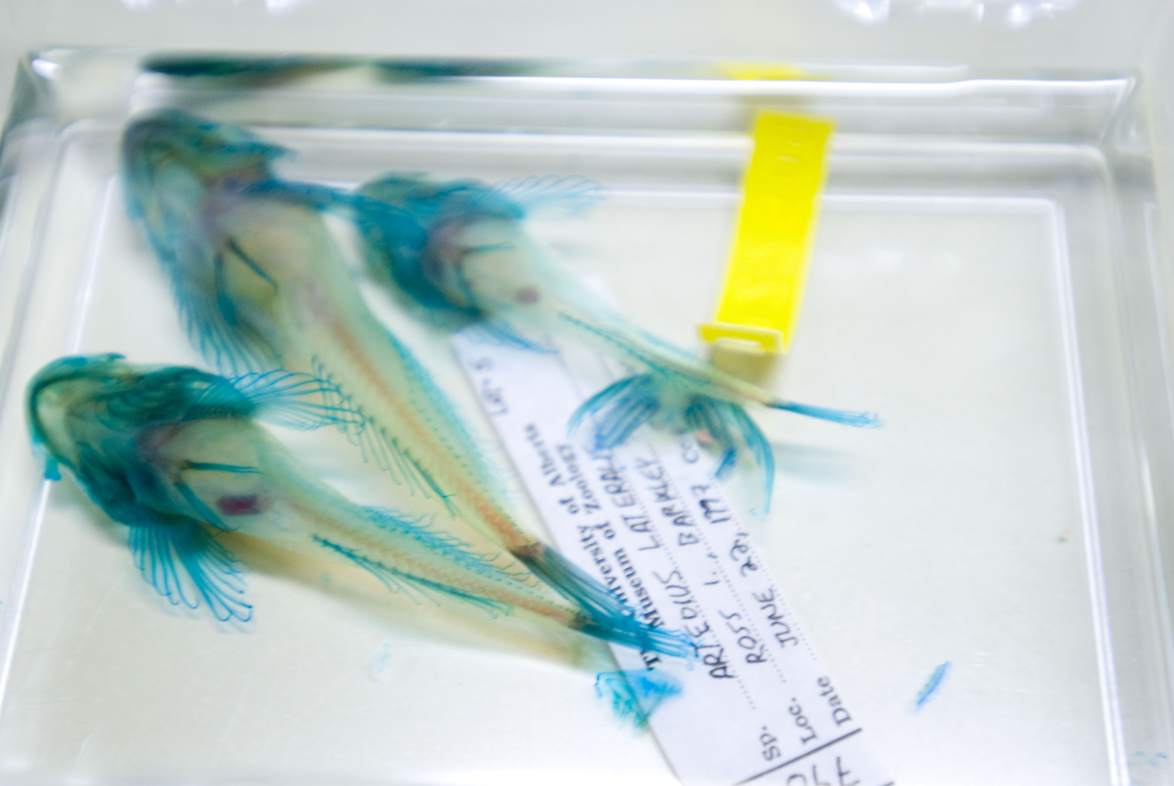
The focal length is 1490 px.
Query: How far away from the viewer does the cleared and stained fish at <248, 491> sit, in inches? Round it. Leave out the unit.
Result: 6
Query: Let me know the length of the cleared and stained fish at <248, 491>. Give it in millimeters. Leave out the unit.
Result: 73
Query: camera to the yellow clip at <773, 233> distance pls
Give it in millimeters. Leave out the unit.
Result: 166
